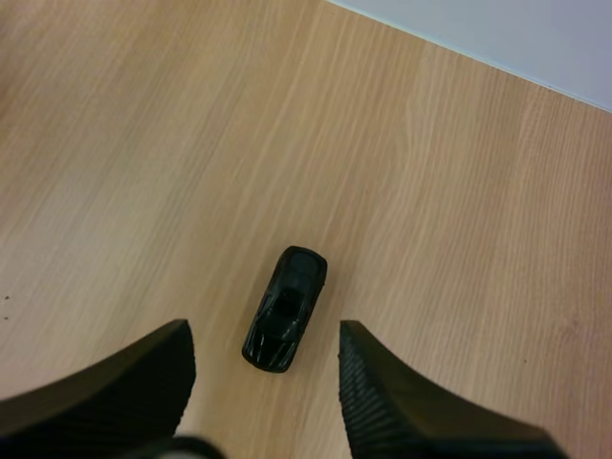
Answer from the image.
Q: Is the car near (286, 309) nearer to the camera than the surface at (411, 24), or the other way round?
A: The car near (286, 309)
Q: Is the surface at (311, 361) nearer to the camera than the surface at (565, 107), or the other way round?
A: The surface at (311, 361)
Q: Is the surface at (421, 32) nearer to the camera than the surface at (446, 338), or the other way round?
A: The surface at (446, 338)
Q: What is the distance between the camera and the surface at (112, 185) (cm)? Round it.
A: 21 cm
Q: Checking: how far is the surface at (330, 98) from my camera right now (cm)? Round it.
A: 24 cm
